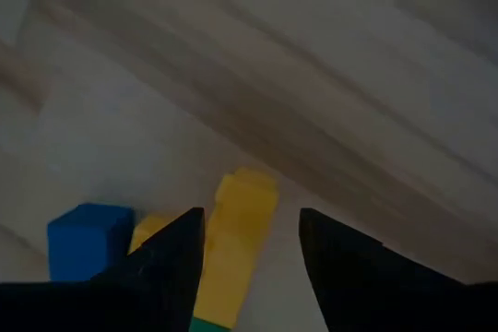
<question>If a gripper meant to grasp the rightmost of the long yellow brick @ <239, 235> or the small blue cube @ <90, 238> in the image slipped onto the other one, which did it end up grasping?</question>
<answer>The small blue cube</answer>
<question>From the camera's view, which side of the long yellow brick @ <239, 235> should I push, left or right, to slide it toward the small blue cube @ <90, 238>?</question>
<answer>Right</answer>
